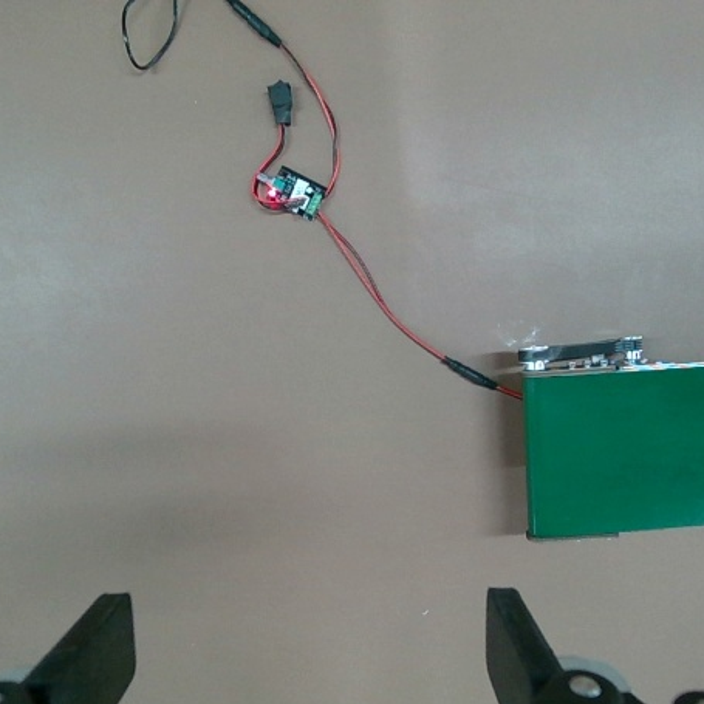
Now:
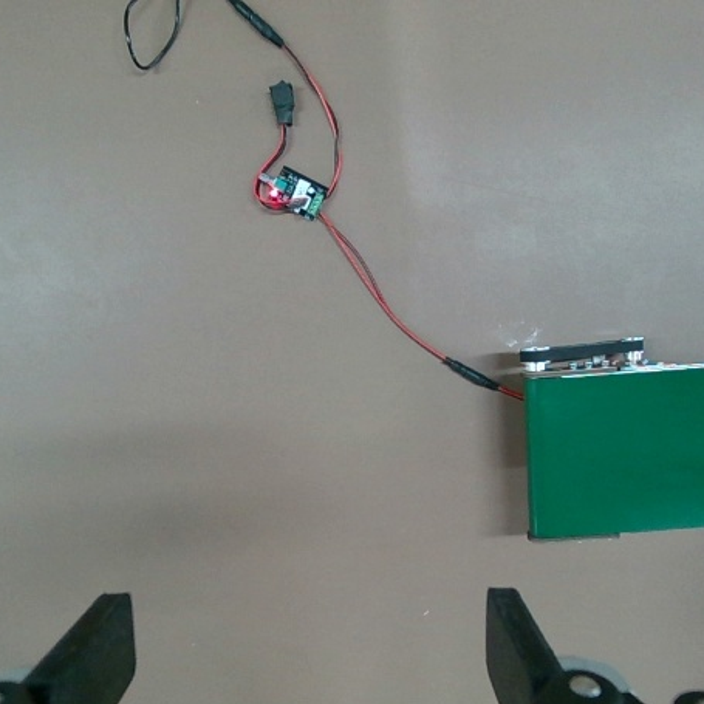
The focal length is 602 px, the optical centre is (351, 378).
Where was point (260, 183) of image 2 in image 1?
[258, 183]
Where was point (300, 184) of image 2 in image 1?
[299, 184]
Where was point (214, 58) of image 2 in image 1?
[212, 58]
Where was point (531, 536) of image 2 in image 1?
[530, 535]
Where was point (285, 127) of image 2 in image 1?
[283, 127]
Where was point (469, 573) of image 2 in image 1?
[469, 572]
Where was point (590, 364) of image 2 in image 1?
[589, 363]
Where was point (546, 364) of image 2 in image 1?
[545, 363]
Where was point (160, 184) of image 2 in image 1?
[158, 185]
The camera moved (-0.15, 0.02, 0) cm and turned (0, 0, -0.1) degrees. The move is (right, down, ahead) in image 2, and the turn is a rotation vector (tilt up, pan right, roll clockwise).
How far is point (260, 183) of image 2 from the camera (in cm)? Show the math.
Same point in image 1: (258, 183)
Lens distortion: small
Without the rotation = (258, 183) rotated by (0, 0, 0.1) degrees = (258, 183)
Shift in x = 258 - 260 = -2 px, too small to triangulate
Depth ~ 57.6 cm
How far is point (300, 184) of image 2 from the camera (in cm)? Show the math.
Same point in image 1: (299, 184)
Lens distortion: small
Without the rotation = (299, 184) rotated by (0, 0, 0.1) degrees = (299, 184)
Shift in x = 299 - 300 = -1 px, too small to triangulate
Depth ~ 57.4 cm
